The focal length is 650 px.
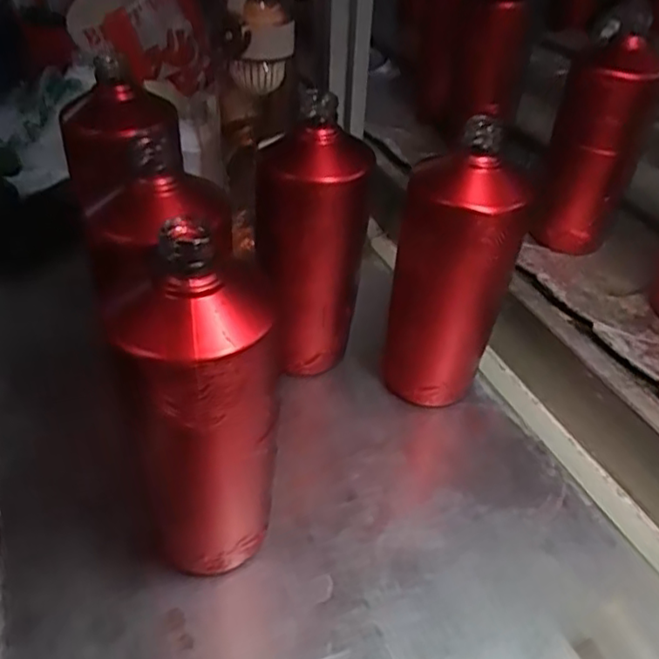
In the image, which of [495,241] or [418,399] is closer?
[495,241]

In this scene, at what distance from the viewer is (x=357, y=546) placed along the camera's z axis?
1.378ft

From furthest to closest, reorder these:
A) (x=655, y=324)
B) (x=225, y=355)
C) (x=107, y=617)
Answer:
(x=655, y=324) → (x=107, y=617) → (x=225, y=355)

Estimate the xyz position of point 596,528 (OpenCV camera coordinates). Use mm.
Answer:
(184, 137, 446)

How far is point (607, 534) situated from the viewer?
0.442 metres

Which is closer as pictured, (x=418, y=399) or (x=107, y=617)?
(x=107, y=617)

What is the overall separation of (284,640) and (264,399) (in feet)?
0.492

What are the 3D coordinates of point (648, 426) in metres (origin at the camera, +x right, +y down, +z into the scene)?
(0.228, 0.069, 0.461)

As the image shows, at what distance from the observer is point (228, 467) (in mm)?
334

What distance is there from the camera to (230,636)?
369 millimetres

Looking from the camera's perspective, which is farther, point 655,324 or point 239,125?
point 239,125

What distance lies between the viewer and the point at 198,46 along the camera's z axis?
1.071 meters

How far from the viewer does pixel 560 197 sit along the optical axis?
2.158 feet

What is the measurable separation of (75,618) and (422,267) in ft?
1.032

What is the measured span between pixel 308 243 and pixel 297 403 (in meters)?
0.128

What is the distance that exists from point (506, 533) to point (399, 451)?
0.311 feet

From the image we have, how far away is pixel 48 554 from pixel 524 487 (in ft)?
1.067

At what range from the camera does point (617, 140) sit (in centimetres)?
61.8

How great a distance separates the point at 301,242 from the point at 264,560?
8.49 inches

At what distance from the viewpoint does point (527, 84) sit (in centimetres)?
84.2

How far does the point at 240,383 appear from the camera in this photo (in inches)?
11.79

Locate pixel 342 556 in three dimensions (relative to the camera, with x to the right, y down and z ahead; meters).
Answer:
(0.008, 0.145, 0.414)

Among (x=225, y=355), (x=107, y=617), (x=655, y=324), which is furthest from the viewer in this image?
(x=655, y=324)
